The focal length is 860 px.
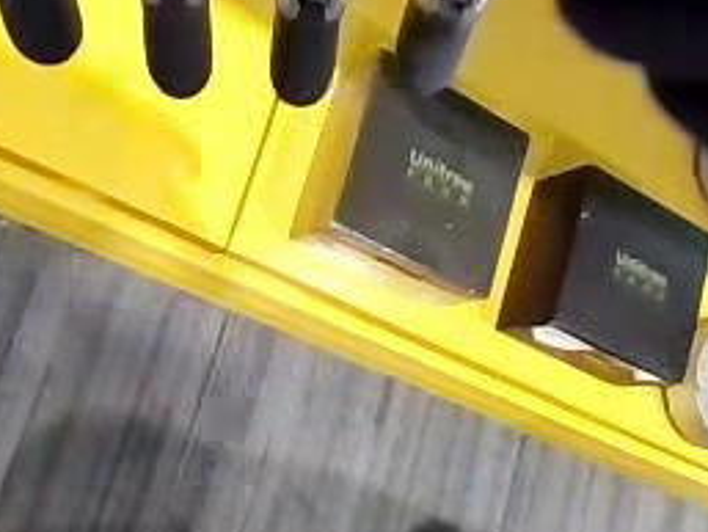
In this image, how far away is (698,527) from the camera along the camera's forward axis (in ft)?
2.834

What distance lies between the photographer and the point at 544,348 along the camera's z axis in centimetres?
49.7

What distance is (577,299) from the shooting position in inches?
18.67

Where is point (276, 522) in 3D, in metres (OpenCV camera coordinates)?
(-0.061, 0.198, 0.649)

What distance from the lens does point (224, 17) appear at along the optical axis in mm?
440

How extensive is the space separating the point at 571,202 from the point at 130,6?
25.5 centimetres

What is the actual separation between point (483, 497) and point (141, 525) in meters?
0.301

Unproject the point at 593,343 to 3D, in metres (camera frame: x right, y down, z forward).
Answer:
(0.127, 0.042, 0.480)

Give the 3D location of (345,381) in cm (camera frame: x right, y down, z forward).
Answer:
(-0.9, 9.4, 69.6)

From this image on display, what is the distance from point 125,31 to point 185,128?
0.053 m

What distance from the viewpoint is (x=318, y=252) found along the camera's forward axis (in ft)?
1.480

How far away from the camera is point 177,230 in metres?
0.412

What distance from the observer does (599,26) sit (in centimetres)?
13.1

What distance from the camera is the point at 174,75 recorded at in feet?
0.730

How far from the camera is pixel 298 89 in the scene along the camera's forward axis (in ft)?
0.681
